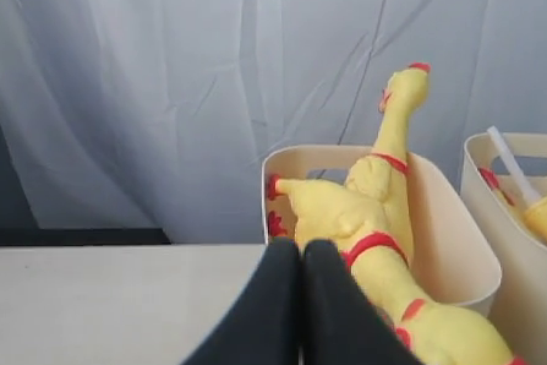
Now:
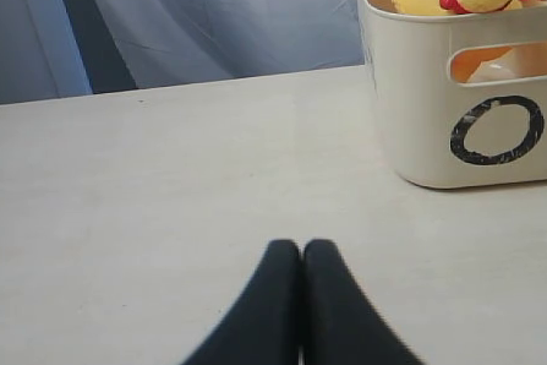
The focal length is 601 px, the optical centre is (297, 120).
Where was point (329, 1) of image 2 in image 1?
[240, 158]
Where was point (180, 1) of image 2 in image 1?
[89, 131]
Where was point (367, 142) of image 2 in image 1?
hidden
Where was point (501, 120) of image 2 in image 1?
out of view
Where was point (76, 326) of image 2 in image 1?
out of view
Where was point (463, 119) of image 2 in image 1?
out of view
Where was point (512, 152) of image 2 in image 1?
out of view
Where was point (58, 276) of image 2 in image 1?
out of view
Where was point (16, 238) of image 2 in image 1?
out of view
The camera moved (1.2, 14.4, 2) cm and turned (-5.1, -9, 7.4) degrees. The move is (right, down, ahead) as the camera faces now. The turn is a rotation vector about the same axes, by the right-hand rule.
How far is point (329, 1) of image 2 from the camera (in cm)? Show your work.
Same point in image 1: (240, 158)
Lens distortion: small
Corrected for the turn = (240, 158) rotated by (5.1, 9, -7.4) degrees = (336, 105)
Shift in y = 105 - 1 = 104 px
Pixels from centre = 105 - 120 = -15 px
Depth = (focal length * move down - pixels from centre * move ahead) / shift = (601 * 14.4 - (-15) * 2) / 104 = (8654.4 - (-30)) / 104 = 8684.4 / 104 = 83.5 cm
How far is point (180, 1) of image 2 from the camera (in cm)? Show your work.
Same point in image 1: (89, 131)
Lens distortion: small
Corrected for the turn = (89, 131) rotated by (5.1, 9, -7.4) degrees = (189, 98)
Shift in y = 98 - 1 = 97 px
Pixels from centre = 98 - 120 = -22 px
Depth = (focal length * move down - pixels from centre * move ahead) / shift = (601 * 14.4 - (-22) * 2) / 97 = (8654.4 - (-44)) / 97 = 8698.4 / 97 = 89.7 cm
